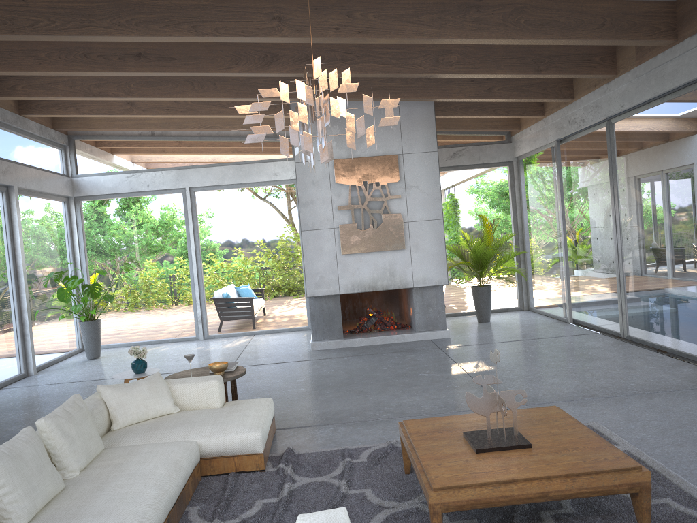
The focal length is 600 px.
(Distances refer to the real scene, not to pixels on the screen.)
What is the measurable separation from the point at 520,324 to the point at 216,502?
21.9 ft

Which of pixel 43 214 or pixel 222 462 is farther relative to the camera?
pixel 43 214

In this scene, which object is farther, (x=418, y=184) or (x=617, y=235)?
(x=418, y=184)

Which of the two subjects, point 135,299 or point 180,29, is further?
point 135,299

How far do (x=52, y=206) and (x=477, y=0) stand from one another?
7565mm

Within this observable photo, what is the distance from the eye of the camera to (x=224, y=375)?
5278mm

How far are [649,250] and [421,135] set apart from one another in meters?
3.39

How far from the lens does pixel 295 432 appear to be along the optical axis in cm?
494

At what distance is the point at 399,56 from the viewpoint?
6763mm

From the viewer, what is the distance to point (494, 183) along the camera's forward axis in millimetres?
10827

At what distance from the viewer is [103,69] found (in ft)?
21.7

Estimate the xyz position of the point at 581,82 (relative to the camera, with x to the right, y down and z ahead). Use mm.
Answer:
(3012, -2308, 7798)

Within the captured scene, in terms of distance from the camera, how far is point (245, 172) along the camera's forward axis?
34.7 feet

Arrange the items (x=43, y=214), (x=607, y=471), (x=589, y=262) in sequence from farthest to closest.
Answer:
(x=43, y=214)
(x=589, y=262)
(x=607, y=471)

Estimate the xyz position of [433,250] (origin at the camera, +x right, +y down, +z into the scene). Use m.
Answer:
(1.21, -0.15, 8.65)

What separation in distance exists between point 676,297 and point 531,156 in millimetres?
4278

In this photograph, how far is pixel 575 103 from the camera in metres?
8.04

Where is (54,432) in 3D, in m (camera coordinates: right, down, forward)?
(-1.66, 0.97, 3.40)

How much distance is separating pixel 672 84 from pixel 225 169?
7.06m

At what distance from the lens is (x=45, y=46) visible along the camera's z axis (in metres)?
6.59

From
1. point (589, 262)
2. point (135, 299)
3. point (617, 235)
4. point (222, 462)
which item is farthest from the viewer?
point (135, 299)

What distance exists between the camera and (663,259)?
21.5 feet

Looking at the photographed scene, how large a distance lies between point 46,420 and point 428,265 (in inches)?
238
